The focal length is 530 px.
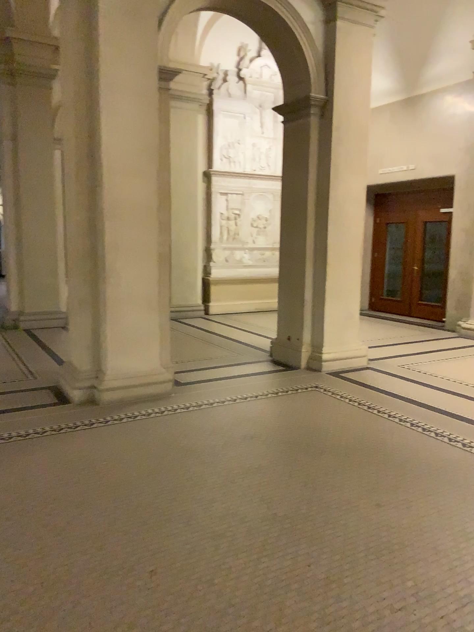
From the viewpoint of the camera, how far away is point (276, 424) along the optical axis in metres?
4.39

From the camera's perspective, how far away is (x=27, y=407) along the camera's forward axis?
464 centimetres

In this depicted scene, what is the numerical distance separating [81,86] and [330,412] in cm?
369

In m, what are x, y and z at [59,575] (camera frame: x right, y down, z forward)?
(-0.80, 1.21, 2.38)

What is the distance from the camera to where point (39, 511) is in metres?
2.95

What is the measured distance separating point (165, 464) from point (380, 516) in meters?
1.44

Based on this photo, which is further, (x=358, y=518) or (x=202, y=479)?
(x=202, y=479)

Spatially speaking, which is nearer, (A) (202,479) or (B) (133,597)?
(B) (133,597)

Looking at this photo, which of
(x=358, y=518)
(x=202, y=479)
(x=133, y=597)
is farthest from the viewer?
(x=202, y=479)

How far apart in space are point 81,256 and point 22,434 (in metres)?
1.71

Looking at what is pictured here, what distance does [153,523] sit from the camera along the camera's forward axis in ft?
9.28

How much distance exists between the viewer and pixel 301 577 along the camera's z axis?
2398 mm

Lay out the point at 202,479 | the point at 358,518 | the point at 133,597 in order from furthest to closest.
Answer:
the point at 202,479
the point at 358,518
the point at 133,597

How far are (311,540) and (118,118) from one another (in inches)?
150

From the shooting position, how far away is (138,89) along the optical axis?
477 cm

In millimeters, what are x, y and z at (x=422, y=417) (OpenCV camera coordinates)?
(1607, 934, 4539)

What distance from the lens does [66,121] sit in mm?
4762

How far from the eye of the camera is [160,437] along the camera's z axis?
4.08 metres

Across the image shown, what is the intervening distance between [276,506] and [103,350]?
2.54m

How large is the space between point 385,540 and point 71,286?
3.56 m

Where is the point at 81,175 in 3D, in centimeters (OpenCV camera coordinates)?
(-142, -123, 484)

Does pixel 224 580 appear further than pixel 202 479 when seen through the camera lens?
No

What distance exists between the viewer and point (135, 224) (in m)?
4.89
